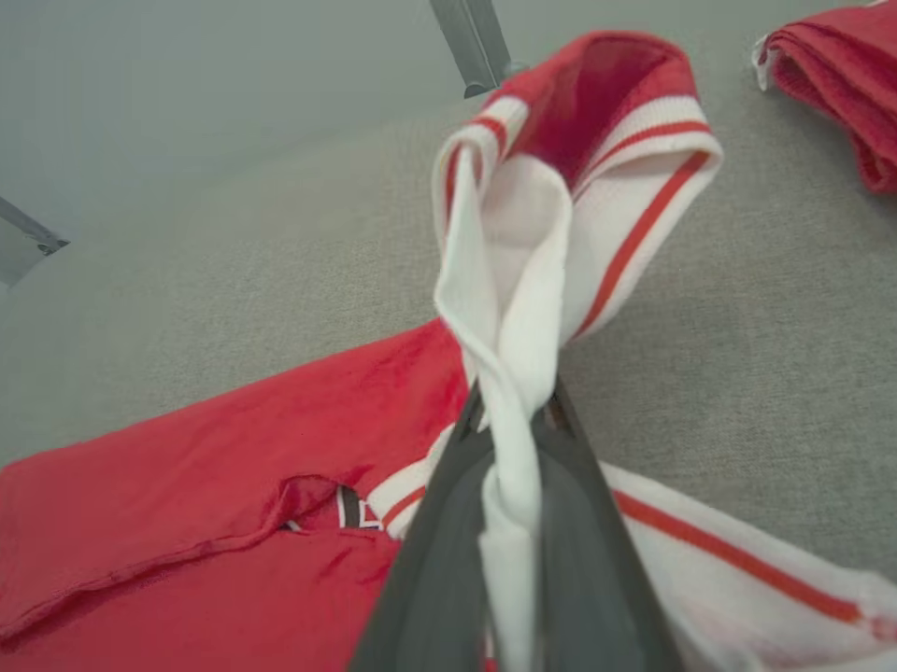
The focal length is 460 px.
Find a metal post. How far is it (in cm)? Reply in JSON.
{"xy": [472, 41], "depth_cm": 56.3}
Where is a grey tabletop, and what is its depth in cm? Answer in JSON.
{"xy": [837, 374], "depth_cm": 15.6}
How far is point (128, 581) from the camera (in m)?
0.19
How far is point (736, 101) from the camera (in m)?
0.24
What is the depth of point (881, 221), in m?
0.18
